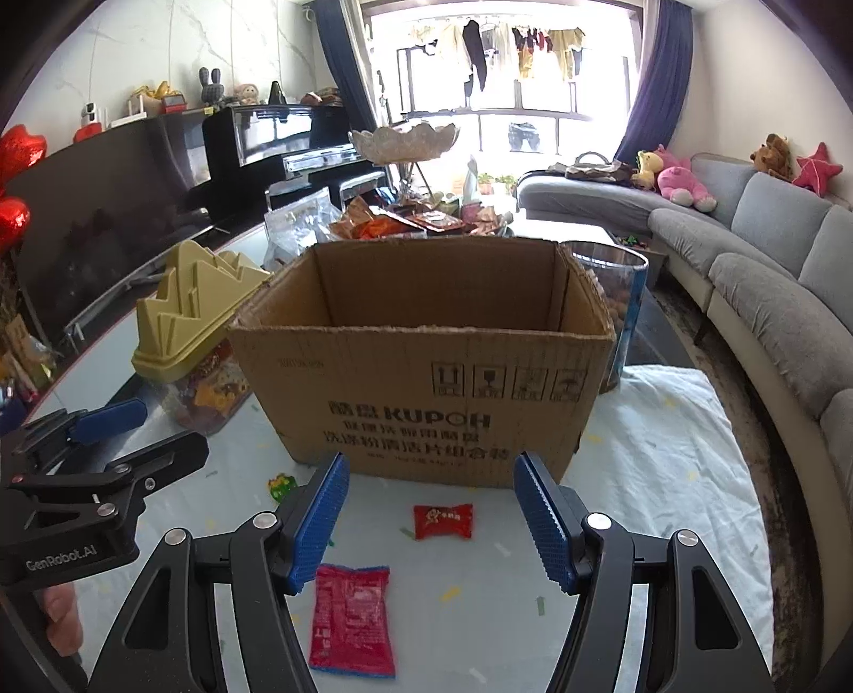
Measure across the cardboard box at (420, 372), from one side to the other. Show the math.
Actual span: about 19.9 cm
Edges: (417, 480), (424, 240)
Apparent span = sqrt((424 - 417)^2 + (480 - 240)^2) = 240 px
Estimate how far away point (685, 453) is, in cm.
23.9
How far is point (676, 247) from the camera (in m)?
1.071
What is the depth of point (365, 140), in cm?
42.4
